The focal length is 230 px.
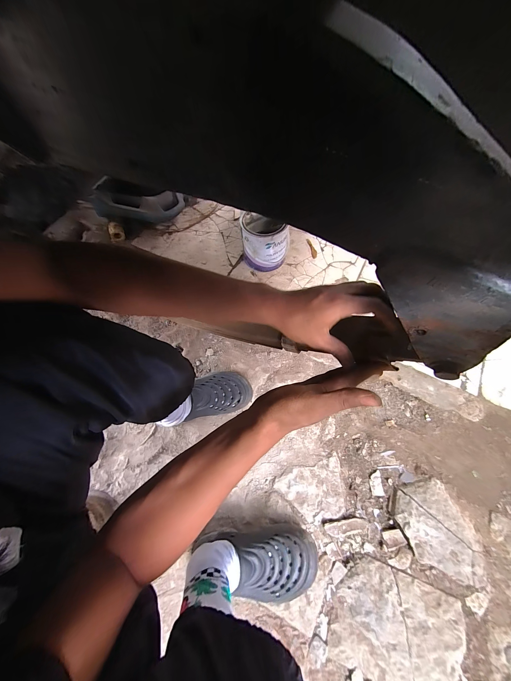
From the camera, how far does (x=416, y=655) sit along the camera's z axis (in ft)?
1.472

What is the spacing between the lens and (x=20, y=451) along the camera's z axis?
23.3cm

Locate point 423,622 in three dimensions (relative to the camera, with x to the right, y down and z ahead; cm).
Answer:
(33.5, 56.1, 46.4)

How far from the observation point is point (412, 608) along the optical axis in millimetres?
476

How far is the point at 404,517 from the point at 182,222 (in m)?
1.173

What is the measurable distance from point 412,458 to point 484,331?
0.539 meters

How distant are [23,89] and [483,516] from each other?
37.89 inches

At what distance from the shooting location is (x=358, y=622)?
473 millimetres

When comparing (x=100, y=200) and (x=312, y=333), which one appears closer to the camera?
(x=312, y=333)

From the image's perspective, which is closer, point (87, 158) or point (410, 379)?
point (87, 158)

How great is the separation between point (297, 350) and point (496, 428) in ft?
2.006

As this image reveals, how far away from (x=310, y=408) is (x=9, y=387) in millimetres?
270

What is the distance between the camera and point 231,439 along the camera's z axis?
0.892 ft

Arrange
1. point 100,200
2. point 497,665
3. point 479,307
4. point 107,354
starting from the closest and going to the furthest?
point 479,307 < point 107,354 < point 497,665 < point 100,200

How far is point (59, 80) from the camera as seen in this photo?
150 mm

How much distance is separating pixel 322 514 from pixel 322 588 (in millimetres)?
131

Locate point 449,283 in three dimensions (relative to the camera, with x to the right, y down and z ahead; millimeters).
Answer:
(143, -42, 172)

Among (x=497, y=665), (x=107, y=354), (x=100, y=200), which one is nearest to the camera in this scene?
(x=107, y=354)

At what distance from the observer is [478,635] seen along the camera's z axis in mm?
456

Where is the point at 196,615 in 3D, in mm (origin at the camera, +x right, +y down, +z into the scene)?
(-77, 361, 306)

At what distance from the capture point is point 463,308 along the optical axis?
0.609 feet

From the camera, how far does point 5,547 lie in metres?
0.218

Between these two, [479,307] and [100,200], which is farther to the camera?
[100,200]
